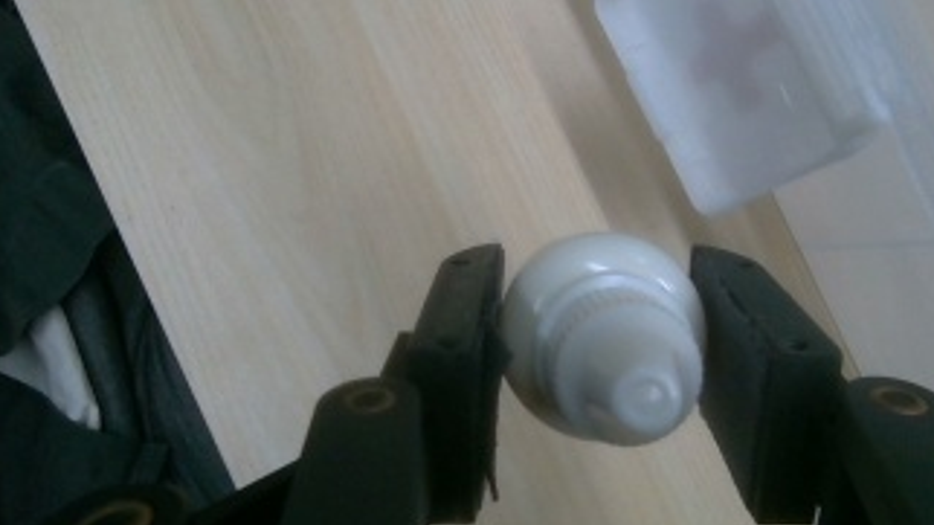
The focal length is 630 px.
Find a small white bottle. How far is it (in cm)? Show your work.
Position in the image: (601, 311)
Endpoints: (603, 233), (603, 439)
Span in the image = 439 - 233 = 206 px
Physical span ≈ 2.9 cm
Distance = focal length * physical span / span in the image = 630 * 2.9 / 206 = 8.9 cm
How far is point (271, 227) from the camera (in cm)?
22.0
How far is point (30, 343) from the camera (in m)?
0.29
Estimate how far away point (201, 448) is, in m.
0.32
